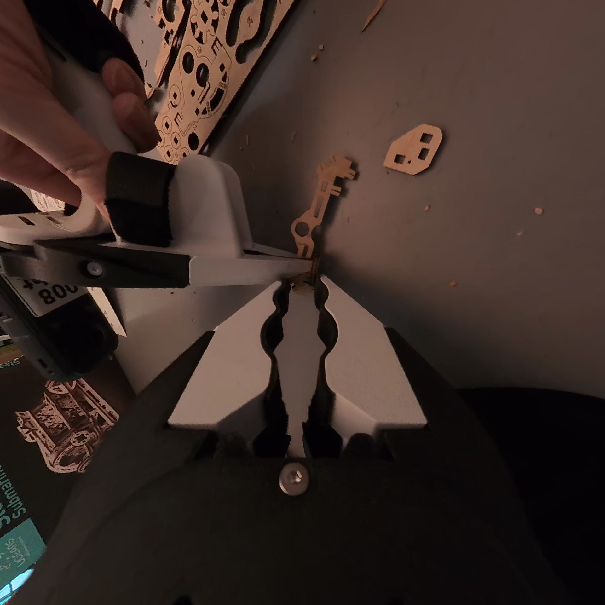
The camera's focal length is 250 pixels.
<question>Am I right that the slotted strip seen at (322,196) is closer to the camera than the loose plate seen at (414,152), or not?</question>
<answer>no</answer>
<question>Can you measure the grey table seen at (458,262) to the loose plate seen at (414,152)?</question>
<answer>52 millimeters</answer>
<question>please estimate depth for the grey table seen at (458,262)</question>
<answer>115 millimeters</answer>
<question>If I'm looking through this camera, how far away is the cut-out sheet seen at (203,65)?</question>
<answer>150 millimeters</answer>
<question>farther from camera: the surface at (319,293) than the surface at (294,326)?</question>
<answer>no</answer>
